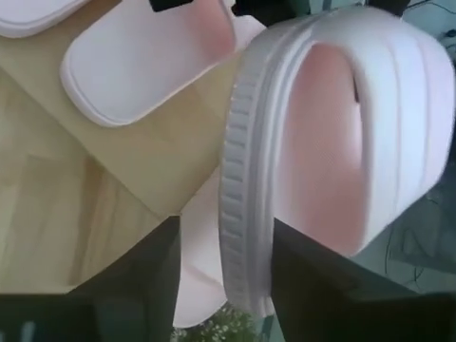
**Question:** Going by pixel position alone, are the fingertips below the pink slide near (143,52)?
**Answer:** Yes.

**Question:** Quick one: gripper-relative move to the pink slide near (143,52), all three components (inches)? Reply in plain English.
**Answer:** Seen from the gripper's frame, the fingertips reach the pink slide near (143,52) by moving 2.1 in to the left, 2.3 in up and 6.7 in forward.

